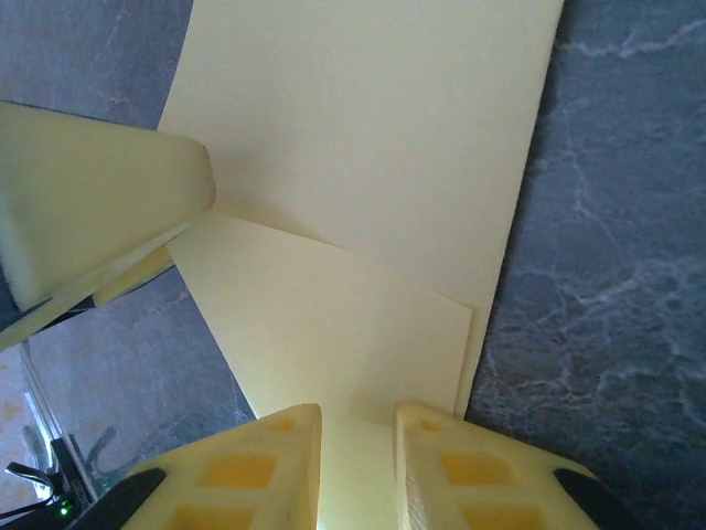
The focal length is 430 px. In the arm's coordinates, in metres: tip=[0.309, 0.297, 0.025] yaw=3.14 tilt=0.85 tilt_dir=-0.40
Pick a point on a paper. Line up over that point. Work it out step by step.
Paper: pixel (312, 325)
Where the gripper would land: (373, 416)
Error right in the image ≈ -0.020 m
Error up in the image ≈ 0.017 m
Image right, in the arm's axes = (cos(yaw), sin(yaw)) = (cos(3.14), sin(3.14)) = (-1.000, 0.002)
Image up, in the arm's axes = (-sin(yaw), cos(yaw)) = (-0.002, -1.000)
Move = error right × image right + error up × image up = -0.020 × (-1.000, 0.002) + 0.017 × (-0.002, -1.000) = (0.020, -0.017) m
Target = tip + move = (0.309, 0.297) + (0.020, -0.017) = (0.329, 0.280) m
Distance to move = √(0.020² + (-0.017)²) = 0.026 m
Lined up already (within 0.02 m)? 0.026 ≥ 0.02, so no
